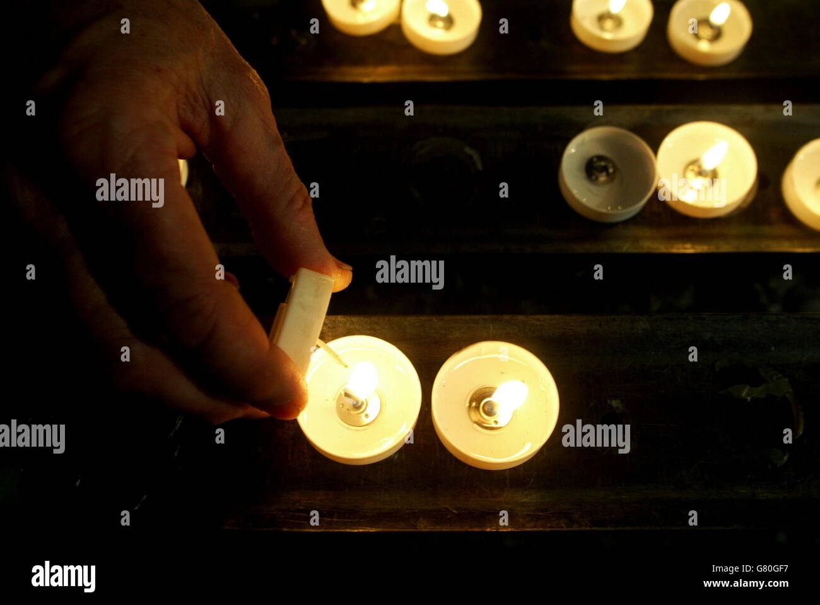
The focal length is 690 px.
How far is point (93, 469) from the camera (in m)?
0.204
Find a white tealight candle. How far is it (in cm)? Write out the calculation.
Position in the image: (360, 399)
Endpoints: (344, 463), (376, 339)
Span in the image = √((376 − 344)² + (463 − 339)²) = 128 px
Real span ≈ 3.9 cm
Depth = focal length × real span / span in the image = 690 × 3.9 / 128 = 21.0 cm
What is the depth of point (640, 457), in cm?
20.4
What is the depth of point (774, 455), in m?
0.204
